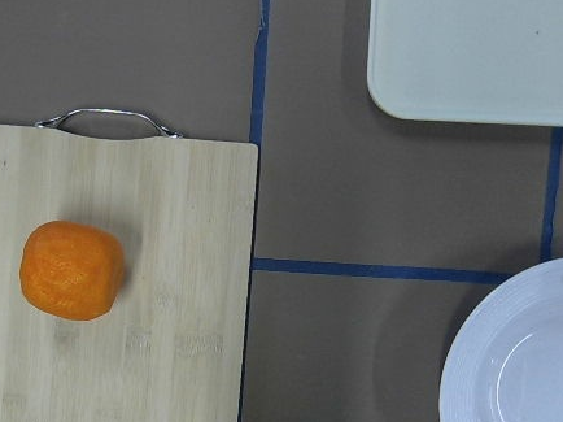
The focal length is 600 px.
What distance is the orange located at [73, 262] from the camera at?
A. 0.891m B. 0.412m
B
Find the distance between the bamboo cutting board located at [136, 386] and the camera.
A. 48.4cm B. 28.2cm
A
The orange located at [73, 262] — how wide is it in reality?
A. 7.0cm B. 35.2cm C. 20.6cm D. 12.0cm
A
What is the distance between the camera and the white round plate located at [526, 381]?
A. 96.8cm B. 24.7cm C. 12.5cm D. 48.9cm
D
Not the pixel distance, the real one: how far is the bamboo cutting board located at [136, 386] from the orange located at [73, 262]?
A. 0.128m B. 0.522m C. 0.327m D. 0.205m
A
